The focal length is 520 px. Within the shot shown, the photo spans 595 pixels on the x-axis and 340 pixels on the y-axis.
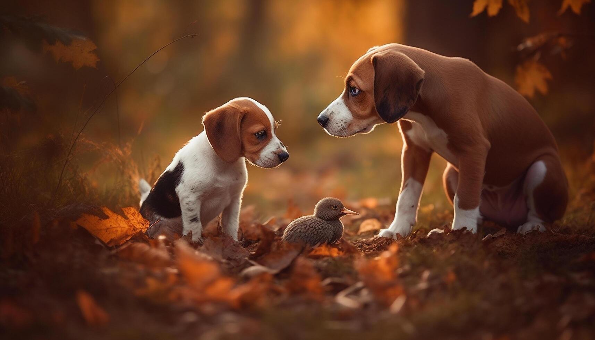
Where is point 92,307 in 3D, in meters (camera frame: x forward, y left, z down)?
(2.07, 0.82, 0.55)

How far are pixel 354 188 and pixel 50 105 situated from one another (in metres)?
4.75

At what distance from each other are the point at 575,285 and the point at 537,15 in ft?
23.9

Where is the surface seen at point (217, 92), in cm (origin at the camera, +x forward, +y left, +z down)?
(1147, 177, -172)

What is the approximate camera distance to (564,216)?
5.02 m

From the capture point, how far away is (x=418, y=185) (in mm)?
4344

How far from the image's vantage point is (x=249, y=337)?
2023 mm

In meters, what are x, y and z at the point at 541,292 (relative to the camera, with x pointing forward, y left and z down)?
(2.51, -1.18, 0.59)

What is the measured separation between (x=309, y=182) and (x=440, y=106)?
5.08m

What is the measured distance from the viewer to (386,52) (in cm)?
371

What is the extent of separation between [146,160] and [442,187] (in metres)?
3.70

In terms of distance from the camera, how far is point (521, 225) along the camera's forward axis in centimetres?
454

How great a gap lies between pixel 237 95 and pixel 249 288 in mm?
9361

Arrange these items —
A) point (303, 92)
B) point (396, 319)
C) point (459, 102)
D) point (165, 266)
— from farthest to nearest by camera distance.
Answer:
point (303, 92)
point (459, 102)
point (165, 266)
point (396, 319)

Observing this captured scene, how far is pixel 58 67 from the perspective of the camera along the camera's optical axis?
14.0ft

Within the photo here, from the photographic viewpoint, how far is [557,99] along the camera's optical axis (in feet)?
28.9

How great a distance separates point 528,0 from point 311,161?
4.70 meters

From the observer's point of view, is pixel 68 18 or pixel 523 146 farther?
pixel 68 18

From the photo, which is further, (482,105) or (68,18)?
(68,18)

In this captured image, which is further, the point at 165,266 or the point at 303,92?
the point at 303,92

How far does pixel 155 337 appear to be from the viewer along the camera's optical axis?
6.52ft

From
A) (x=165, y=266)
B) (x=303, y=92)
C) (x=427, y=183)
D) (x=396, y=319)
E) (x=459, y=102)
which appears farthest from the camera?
(x=303, y=92)

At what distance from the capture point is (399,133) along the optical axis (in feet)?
34.7
